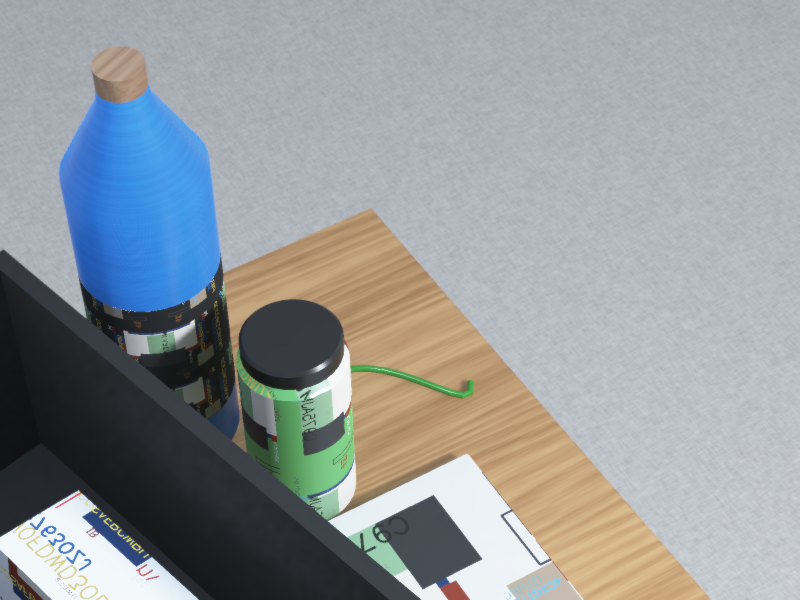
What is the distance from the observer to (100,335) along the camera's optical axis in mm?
1145

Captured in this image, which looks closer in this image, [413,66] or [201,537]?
[201,537]

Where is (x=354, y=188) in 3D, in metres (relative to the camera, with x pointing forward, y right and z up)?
(2.807, -0.065, 0.159)

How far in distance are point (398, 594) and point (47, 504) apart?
1.113 ft

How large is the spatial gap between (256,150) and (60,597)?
1807mm

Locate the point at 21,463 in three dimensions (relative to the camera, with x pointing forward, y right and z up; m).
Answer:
(1.294, -0.249, -0.108)

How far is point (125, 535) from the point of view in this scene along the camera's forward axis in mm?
1137

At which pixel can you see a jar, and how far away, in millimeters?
(299, 401), 1163 millimeters

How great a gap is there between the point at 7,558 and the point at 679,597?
410 mm

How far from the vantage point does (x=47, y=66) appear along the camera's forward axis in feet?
9.841

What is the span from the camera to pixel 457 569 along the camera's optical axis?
4.012ft

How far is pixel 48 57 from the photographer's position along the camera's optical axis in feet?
9.888

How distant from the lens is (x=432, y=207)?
9.116 ft

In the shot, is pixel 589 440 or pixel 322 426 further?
pixel 589 440

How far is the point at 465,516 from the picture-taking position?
125.1 centimetres

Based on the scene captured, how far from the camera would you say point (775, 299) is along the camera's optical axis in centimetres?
264.8

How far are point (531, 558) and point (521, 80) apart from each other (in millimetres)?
1804

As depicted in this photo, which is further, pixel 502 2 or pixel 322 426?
pixel 502 2
